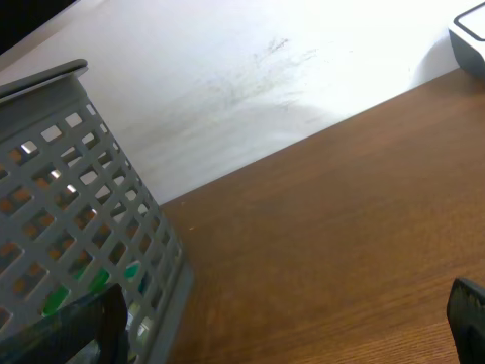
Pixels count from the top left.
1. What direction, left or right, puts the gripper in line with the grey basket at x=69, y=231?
Left, as far as I can tell.
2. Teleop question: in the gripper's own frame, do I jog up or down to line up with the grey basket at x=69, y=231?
Shift down.
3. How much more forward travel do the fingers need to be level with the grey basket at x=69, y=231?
Still 6.2 in.
